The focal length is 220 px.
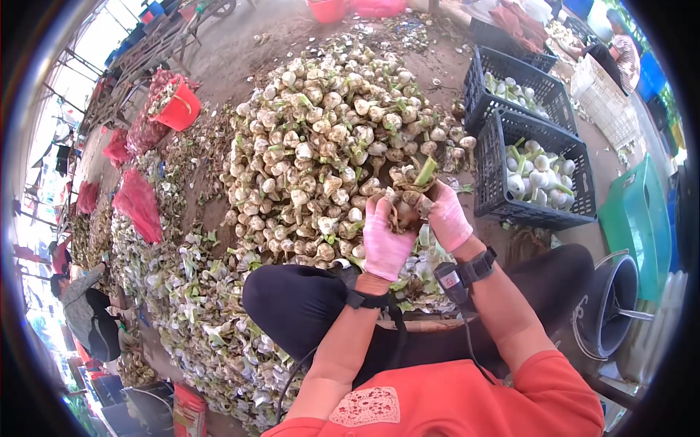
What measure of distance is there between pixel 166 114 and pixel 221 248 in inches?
30.11

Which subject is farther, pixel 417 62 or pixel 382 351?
pixel 417 62

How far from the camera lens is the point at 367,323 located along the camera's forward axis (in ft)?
1.036

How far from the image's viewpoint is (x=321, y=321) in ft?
1.057

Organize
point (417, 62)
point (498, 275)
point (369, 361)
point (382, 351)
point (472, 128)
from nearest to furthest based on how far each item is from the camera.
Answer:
point (498, 275) → point (369, 361) → point (382, 351) → point (472, 128) → point (417, 62)

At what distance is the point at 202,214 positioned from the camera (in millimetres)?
833

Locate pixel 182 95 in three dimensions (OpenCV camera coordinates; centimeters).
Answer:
(-87.1, -61.9, 77.8)

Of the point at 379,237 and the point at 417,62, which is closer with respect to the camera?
the point at 379,237

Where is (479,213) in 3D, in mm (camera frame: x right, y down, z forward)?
(408, -7, 634)

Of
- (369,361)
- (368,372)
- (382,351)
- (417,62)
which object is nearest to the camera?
(368,372)

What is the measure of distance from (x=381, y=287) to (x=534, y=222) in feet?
2.321

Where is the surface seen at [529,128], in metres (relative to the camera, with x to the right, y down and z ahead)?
(0.579, -0.284, 0.516)

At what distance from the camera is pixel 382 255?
324mm

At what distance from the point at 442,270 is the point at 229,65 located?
160.0 cm

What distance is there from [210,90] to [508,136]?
156.4cm

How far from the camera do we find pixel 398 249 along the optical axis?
0.325 metres

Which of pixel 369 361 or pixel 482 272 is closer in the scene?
pixel 482 272

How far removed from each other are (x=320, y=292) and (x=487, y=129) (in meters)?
0.665

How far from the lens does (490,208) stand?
55.3cm

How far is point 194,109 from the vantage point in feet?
2.899

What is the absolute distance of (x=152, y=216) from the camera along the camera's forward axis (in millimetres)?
804

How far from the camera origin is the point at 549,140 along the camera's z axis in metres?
0.522

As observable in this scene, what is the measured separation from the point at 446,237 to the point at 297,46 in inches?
48.06
